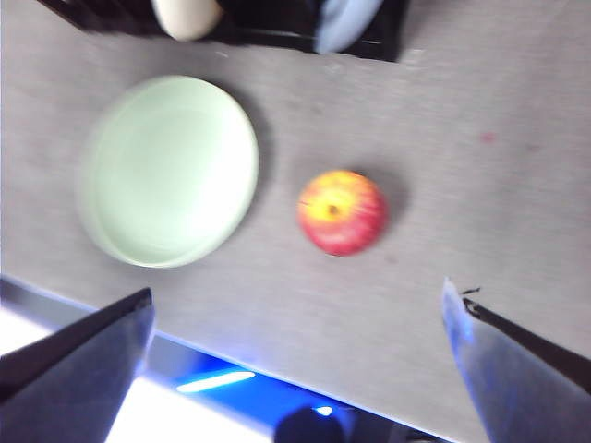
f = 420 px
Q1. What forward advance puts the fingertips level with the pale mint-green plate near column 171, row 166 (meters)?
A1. 0.330

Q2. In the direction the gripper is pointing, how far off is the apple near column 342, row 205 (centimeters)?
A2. 19.4

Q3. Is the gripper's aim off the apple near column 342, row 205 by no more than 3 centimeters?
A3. No.

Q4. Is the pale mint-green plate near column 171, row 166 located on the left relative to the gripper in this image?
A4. Yes.

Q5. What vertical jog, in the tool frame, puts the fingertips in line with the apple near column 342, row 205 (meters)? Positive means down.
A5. 0.035

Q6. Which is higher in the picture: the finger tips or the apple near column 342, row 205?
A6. The apple near column 342, row 205.

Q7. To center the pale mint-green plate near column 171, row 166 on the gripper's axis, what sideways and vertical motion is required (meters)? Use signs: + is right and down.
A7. -0.142, 0.037

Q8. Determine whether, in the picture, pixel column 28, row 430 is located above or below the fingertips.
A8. Below.

